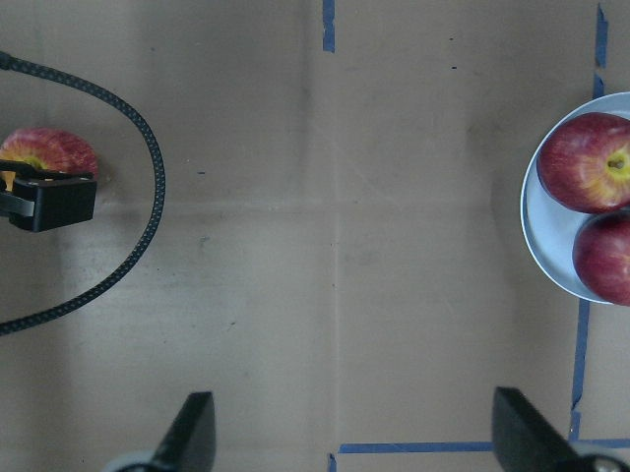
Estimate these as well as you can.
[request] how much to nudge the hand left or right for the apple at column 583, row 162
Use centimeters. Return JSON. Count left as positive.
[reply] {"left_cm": -18.5}
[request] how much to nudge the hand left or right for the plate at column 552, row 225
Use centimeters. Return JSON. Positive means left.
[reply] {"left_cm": -19.6}
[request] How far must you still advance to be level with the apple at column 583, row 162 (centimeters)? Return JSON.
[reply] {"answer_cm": 18.6}
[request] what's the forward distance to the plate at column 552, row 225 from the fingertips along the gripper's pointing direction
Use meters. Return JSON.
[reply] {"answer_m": 0.249}
